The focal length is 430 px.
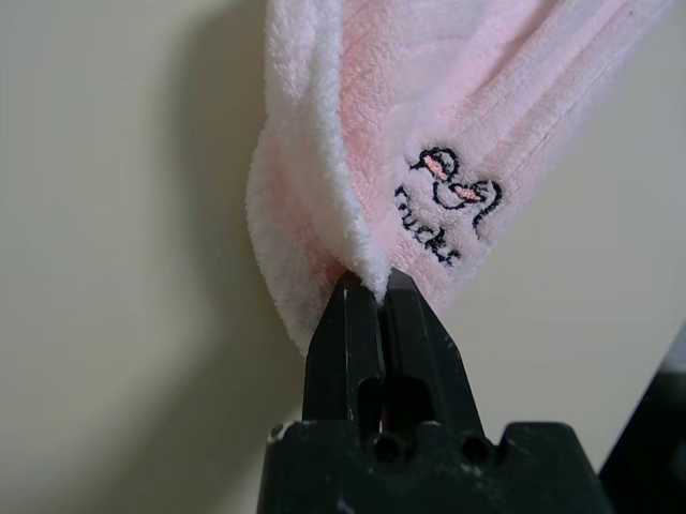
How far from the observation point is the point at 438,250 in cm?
13.7

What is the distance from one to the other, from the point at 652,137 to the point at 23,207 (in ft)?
0.828

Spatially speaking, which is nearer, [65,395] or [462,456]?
[462,456]

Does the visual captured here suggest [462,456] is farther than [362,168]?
No

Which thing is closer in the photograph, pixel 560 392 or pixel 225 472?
pixel 225 472

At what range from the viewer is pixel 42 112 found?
110mm

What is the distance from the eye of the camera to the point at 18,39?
0.111 metres

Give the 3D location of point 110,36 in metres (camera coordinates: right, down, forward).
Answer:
(-0.065, -0.063, 0.120)

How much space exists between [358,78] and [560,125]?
0.087 m

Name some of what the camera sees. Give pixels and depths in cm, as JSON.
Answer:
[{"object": "dark embroidered motif", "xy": [449, 199], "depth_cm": 14.3}]

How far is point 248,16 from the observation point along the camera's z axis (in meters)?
0.136

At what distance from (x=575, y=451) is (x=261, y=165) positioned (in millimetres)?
99

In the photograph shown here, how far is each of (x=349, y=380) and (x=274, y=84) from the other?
81 millimetres

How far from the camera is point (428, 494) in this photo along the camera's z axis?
55 mm

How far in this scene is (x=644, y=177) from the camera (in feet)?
0.636

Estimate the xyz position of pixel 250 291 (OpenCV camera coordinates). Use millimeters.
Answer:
(-26, 9, 120)

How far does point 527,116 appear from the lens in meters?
0.161

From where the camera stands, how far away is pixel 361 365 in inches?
3.37
